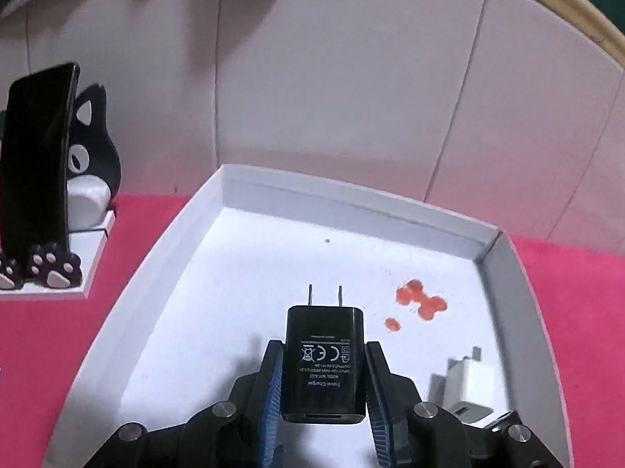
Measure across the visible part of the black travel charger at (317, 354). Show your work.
Real size ≈ 2.8 cm
Edges: (284, 354), (363, 354)
Size in pixels = 363 - 284 = 79 px
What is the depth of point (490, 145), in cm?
24.6
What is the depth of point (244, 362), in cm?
17.5
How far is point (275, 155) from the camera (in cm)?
25.2
